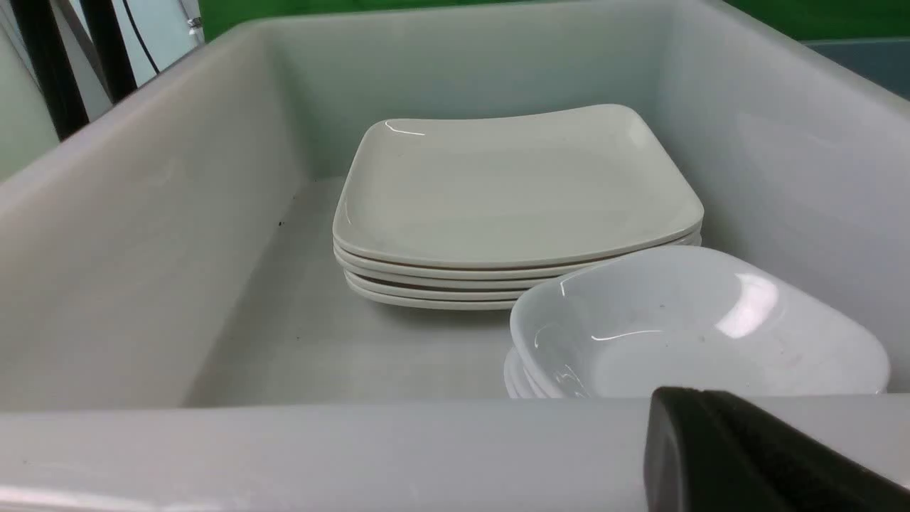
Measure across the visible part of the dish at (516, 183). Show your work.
Physical size: about 22.9 cm
Edges: (339, 202), (683, 177)
Apparent size = sqrt((683 - 339)^2 + (202 - 177)^2) = 345 px
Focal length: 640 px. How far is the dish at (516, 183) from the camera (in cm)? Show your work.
Distance from the camera = focal length * physical size / apparent size = 640 * 22.9 / 345 = 42.5 cm
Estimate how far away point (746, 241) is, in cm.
40.8
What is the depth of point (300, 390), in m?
0.35
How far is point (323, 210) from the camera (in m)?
0.55
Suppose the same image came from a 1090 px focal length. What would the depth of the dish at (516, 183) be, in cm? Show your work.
Distance from the camera = focal length * physical size / apparent size = 1090 * 22.9 / 345 = 72.4 cm
